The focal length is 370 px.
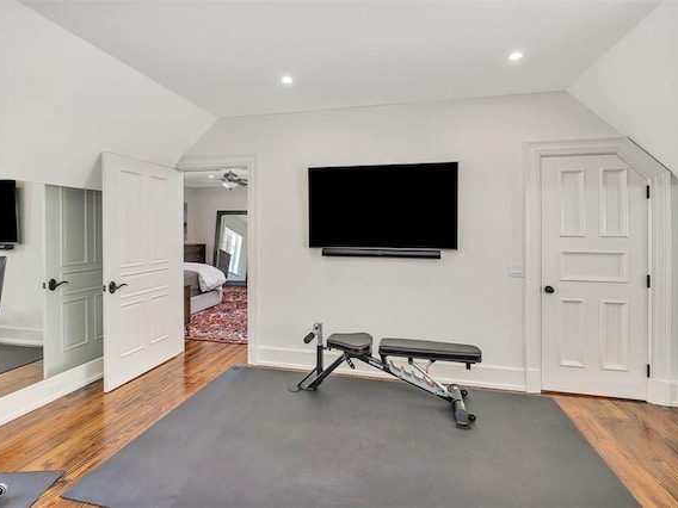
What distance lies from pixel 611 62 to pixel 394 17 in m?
1.60

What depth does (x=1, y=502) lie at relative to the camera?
1805mm

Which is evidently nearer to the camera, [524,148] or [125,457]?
[125,457]

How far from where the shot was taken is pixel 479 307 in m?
3.33

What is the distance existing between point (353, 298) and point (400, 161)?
1.36 meters

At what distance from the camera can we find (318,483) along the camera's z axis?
6.54 ft

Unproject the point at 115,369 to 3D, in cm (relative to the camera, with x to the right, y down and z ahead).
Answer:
(-197, 102, 320)

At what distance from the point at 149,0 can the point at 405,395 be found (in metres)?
3.17

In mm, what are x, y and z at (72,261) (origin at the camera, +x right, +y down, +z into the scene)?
(-2404, 71, 3264)

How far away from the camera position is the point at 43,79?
229 cm

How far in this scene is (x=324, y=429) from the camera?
8.34 feet

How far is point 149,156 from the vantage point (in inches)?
142

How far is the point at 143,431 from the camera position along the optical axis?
2527 mm

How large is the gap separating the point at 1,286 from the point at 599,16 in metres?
4.34

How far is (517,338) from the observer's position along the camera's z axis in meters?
3.27

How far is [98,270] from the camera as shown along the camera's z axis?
3.56 meters

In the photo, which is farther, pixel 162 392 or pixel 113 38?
pixel 162 392

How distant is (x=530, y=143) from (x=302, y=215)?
2124mm

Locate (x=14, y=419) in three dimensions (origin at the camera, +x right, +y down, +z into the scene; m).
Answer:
(-2.40, 1.23, 2.68)

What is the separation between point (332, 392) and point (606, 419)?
208 centimetres

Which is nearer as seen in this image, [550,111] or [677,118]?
[677,118]
